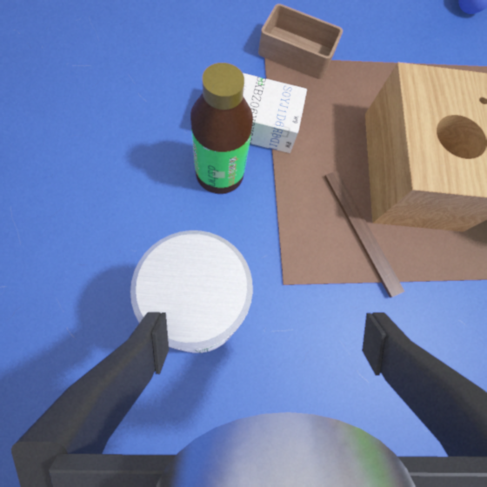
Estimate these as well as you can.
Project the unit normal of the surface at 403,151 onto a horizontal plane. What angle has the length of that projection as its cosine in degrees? 0
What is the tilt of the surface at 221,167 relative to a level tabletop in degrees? 90
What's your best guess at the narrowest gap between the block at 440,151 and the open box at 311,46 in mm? 68
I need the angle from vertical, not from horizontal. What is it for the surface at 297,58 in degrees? 0
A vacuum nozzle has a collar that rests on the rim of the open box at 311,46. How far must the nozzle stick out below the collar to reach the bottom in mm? 27
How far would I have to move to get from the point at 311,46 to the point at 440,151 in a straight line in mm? 223
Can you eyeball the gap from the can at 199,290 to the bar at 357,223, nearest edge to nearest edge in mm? 135
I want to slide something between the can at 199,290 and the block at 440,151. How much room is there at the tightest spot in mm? 159
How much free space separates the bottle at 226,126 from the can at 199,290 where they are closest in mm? 82
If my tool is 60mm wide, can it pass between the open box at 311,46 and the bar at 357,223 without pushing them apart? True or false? true
